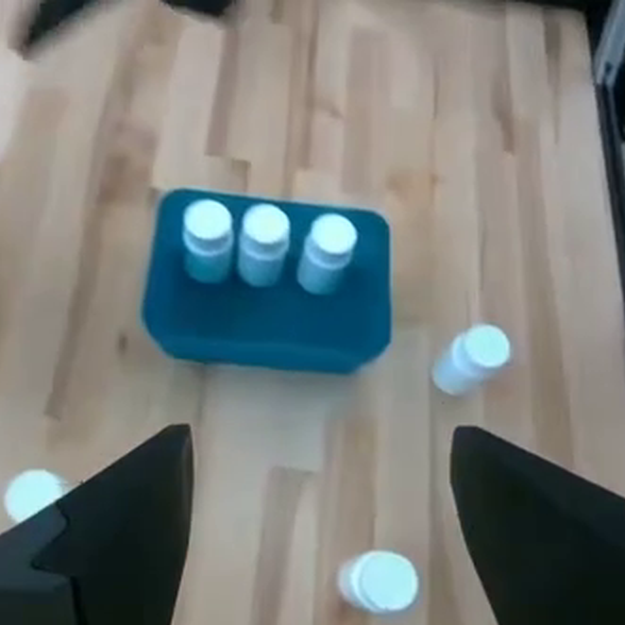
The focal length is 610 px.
L/R offset to the bottle at <329, 244> from the tips? Measure in m.
=> 0.035 metres right
Along the line the hand is pointing, how far ahead of the fingertips does the bottle at <329, 244> lie? Measure in m.
=> 0.377 metres
